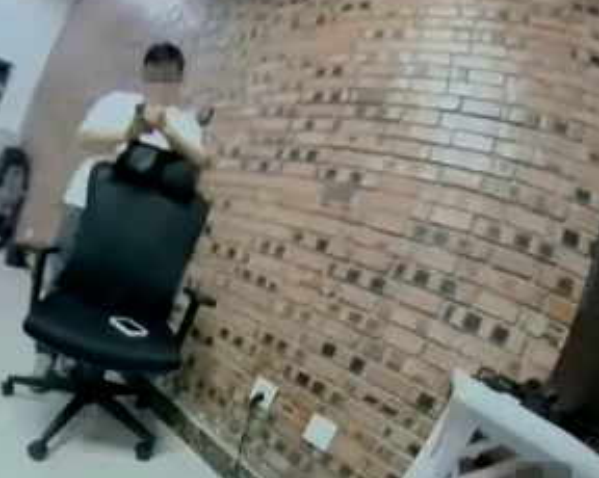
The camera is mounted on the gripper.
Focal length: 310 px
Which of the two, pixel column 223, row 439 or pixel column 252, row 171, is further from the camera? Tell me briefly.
The more distant is pixel column 252, row 171.

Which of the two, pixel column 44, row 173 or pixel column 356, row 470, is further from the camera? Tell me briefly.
The more distant is pixel column 44, row 173.

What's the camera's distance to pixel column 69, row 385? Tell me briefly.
87.7 centimeters, roughly.

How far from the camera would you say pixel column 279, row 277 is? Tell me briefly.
Around 112.6 centimeters.

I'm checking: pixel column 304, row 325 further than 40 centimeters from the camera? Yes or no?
yes

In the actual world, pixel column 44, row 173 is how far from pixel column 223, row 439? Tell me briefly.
Around 358.0 centimeters, point to point.

